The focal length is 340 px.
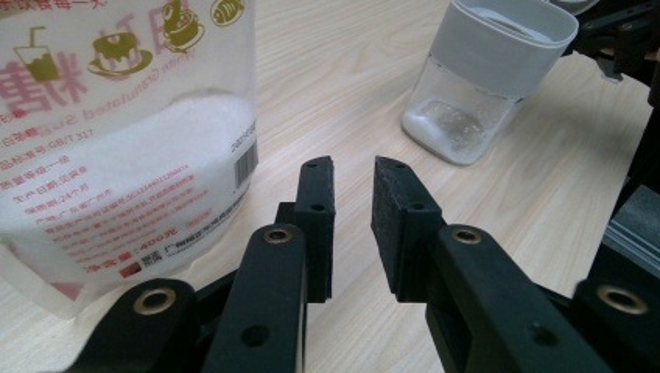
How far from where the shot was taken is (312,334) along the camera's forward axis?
0.557ft

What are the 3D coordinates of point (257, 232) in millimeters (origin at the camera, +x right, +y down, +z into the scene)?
(-17, 11, 78)

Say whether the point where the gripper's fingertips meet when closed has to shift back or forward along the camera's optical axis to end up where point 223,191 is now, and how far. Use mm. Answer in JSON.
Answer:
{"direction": "forward", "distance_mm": 51}

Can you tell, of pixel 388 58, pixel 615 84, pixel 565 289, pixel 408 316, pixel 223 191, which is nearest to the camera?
pixel 223 191

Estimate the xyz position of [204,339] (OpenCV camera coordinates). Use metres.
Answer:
(-0.024, 0.029, 0.064)

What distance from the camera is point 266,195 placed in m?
0.219

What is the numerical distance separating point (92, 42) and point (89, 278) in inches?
4.06

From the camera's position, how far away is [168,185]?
135mm

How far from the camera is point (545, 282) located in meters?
0.211

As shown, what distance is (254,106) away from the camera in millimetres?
160

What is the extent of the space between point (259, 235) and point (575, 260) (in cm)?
23.8

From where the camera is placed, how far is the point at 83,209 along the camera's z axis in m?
0.114

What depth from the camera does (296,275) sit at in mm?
64

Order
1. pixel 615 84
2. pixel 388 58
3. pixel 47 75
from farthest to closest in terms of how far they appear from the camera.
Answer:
pixel 615 84 > pixel 388 58 > pixel 47 75

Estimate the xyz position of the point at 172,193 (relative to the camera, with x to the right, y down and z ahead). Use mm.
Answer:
(-64, 3, 138)

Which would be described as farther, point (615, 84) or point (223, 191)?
point (615, 84)

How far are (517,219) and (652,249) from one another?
1.275m

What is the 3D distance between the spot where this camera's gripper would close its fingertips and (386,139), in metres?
0.169

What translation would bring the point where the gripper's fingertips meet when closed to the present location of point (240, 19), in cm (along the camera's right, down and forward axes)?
(-4.3, -6.4, 1.4)

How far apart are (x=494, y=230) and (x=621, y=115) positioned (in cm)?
25.8

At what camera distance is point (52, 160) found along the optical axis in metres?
0.099

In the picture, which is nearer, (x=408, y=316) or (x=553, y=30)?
(x=408, y=316)

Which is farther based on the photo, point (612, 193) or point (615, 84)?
point (615, 84)

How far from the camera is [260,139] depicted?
0.249 m

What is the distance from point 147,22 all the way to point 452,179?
0.220 metres

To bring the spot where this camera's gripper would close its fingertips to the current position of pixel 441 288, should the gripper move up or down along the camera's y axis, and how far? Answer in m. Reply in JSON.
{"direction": "down", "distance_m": 0.022}

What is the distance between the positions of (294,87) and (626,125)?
0.342 metres
